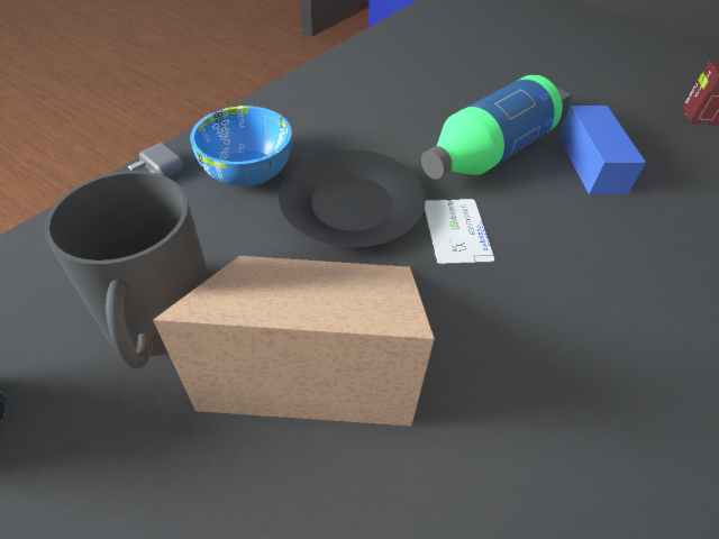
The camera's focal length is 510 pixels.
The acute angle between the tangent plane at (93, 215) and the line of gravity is 0 degrees.
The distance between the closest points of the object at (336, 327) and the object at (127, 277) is 0.3in.
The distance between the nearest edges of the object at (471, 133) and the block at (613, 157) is 0.5in.
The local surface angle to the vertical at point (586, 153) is 0 degrees.
